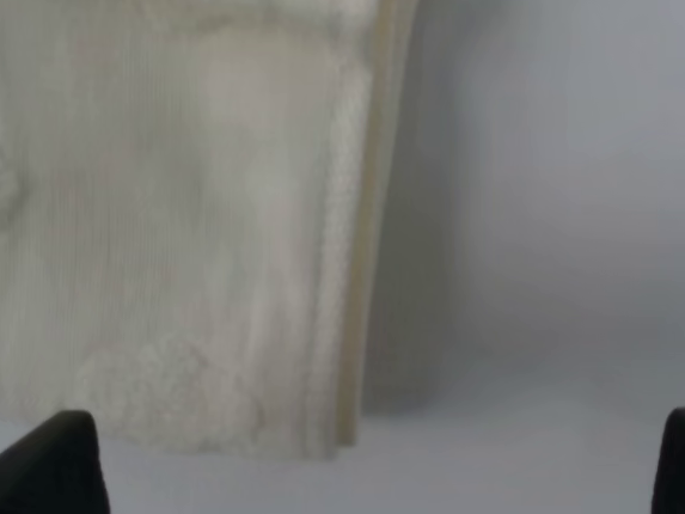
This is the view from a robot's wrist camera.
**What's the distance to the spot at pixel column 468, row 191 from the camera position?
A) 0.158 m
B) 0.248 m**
A

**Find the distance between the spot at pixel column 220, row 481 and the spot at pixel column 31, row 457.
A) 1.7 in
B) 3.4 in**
B

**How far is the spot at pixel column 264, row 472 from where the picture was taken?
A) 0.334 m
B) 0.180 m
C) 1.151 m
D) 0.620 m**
B

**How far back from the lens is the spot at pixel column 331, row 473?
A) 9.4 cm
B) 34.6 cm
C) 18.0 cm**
C

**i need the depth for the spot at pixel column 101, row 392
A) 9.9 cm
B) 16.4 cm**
B

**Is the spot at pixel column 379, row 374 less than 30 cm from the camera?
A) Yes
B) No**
A

